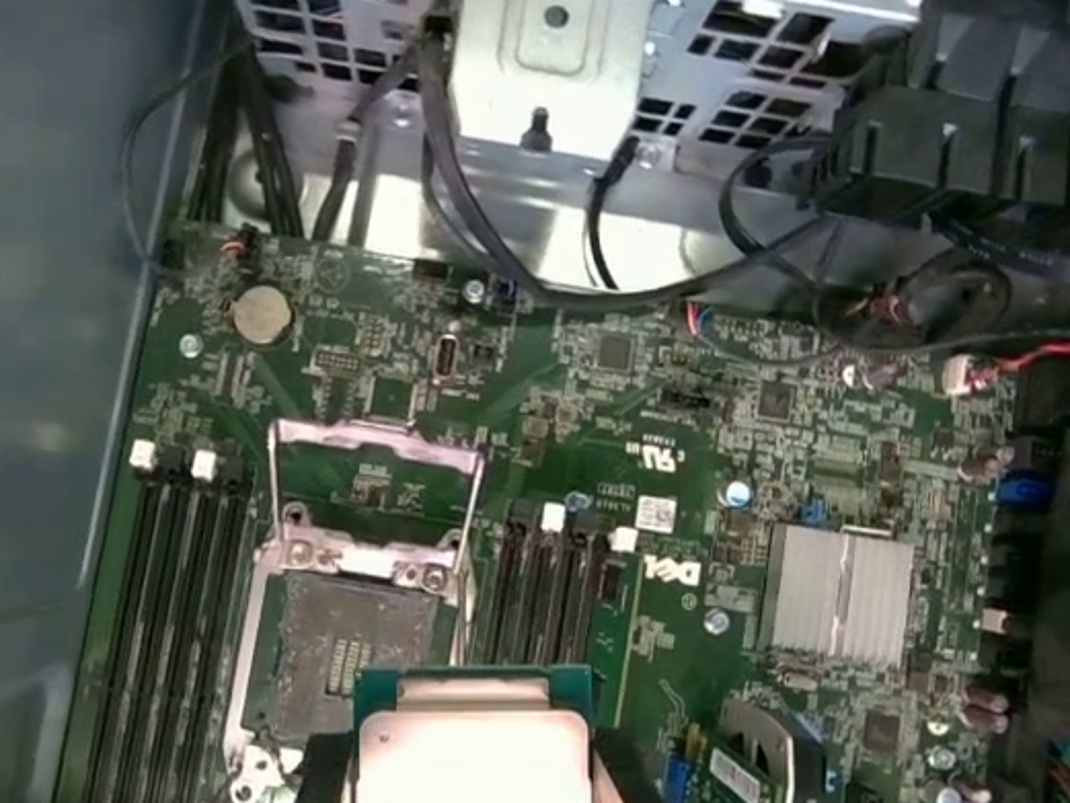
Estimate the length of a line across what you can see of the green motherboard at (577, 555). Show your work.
True span ~ 30.2 cm
Endpoints: (105, 533), (983, 575)
Span in pixels = sqrt((983 - 105)**2 + (575 - 533)**2) = 879 px
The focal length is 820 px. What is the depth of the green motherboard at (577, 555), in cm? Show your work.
Depth = focal length * true span / span in pixels = 820 * 30.2 / 879 = 28.2 cm
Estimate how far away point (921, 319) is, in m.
0.282
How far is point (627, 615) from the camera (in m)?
0.273
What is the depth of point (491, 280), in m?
0.286
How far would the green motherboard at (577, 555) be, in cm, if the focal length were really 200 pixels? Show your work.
Depth = focal length * true span / span in pixels = 200 * 30.2 / 879 = 6.9 cm
